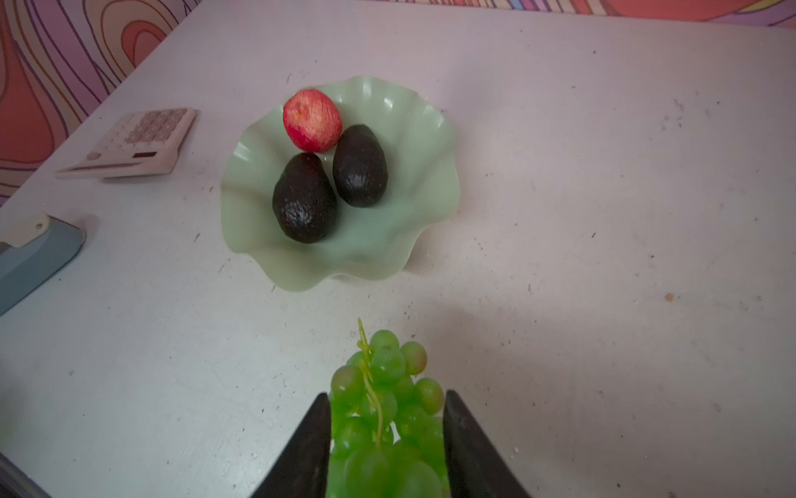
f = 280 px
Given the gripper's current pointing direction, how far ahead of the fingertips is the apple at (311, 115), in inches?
around 9.4 in
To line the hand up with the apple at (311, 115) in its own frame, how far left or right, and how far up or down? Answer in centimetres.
left: 6.9 cm, up: 7.2 cm
